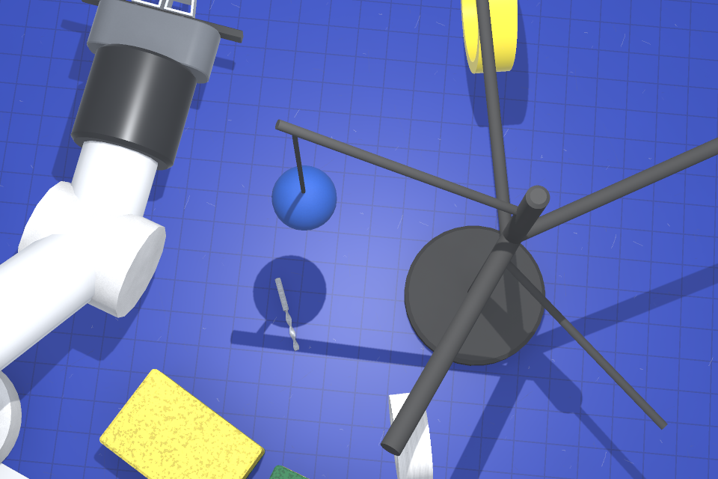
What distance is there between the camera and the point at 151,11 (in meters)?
0.800

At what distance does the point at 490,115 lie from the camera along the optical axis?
694 mm

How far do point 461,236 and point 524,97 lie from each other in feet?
0.425

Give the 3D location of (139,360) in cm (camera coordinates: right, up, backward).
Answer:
(-16.7, -9.2, -86.7)

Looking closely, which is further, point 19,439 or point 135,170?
point 19,439

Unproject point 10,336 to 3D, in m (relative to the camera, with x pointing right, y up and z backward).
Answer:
(-0.214, -0.059, -0.697)

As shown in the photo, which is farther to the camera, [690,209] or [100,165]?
[690,209]

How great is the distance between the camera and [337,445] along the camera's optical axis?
33.64 inches

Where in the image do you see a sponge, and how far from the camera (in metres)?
[178, 435], 0.817 metres

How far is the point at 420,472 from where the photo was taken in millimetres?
640

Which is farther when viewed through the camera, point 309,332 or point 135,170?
point 309,332

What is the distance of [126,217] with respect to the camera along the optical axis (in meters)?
0.774

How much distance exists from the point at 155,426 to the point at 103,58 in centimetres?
26.2

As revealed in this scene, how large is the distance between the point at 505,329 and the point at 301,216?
24.5 centimetres

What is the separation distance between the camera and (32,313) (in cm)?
71.2

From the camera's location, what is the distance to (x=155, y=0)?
929 mm

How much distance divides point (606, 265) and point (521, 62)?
17.8 centimetres

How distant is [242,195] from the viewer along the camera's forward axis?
2.936ft
